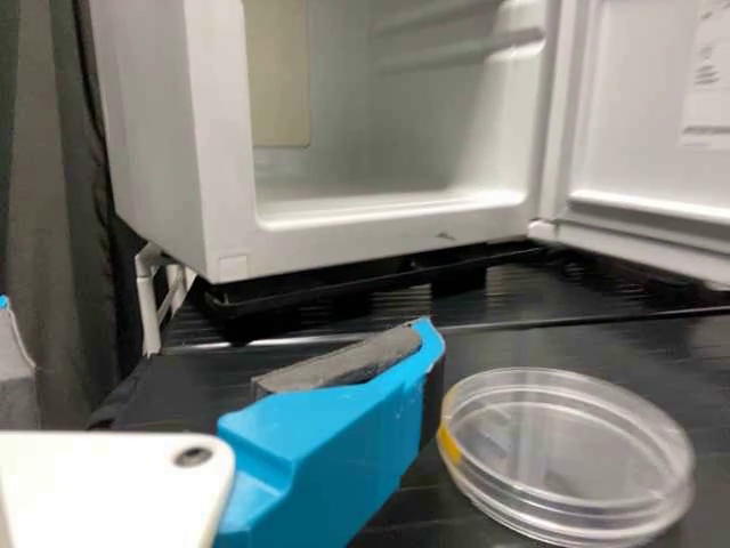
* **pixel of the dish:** (x=567, y=456)
